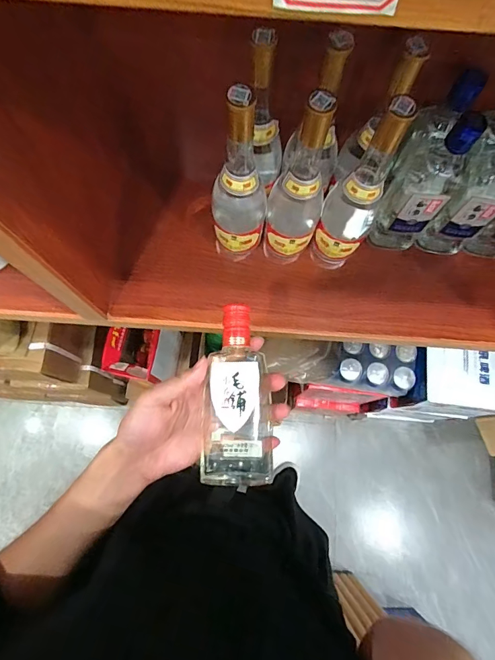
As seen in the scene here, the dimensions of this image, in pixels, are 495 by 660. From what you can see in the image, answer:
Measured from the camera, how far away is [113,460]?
36.6 centimetres

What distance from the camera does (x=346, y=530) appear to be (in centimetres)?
147.5

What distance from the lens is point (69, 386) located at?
1109 millimetres

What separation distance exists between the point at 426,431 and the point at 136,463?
4.745ft

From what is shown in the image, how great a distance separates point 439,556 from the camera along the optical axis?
1.448 m

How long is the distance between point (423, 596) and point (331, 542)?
0.363 metres

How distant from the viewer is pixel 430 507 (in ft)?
4.886

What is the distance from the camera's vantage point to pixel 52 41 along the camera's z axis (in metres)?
0.373

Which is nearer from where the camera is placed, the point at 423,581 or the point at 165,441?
the point at 165,441

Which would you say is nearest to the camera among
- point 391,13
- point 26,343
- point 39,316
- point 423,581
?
point 391,13

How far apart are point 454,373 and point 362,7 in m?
0.971

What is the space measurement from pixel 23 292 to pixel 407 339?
1.913ft

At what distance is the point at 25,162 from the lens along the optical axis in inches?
14.42

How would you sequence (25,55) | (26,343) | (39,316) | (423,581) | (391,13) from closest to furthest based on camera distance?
(391,13), (25,55), (39,316), (26,343), (423,581)

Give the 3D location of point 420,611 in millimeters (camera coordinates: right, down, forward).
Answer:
(618, 1004, 1390)

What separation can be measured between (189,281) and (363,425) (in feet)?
3.930

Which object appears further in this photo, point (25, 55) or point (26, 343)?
point (26, 343)

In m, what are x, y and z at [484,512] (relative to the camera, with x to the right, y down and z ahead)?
(0.897, 0.691, 1.473)

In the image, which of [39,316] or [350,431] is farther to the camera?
[350,431]

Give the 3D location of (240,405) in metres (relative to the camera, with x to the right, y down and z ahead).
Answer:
(-0.006, 0.067, 0.343)

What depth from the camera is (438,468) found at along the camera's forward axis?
1.515 meters

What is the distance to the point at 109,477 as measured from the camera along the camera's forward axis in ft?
1.204

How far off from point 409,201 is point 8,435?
1.655m
